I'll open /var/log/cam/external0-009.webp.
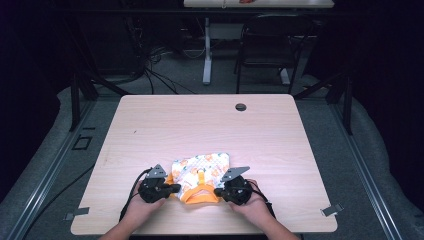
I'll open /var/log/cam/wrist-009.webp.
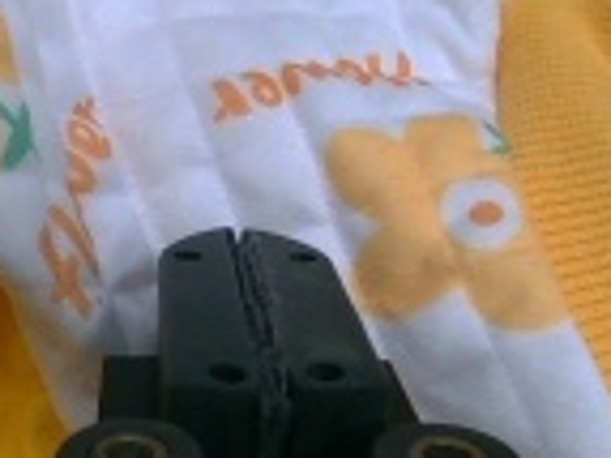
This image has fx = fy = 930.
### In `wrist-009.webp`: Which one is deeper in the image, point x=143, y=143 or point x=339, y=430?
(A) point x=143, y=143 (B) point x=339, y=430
(A)

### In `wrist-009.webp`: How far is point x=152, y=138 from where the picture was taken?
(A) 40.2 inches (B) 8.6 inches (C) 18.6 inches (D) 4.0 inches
(D)

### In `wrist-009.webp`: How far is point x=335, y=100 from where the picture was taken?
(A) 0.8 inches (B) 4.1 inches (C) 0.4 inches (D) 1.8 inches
(B)

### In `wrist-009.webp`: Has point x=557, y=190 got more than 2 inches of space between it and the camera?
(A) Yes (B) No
(A)

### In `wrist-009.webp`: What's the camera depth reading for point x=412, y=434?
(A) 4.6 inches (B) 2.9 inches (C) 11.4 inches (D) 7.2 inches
(B)

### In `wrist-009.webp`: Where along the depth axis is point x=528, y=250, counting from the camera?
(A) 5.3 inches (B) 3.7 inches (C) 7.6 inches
(B)

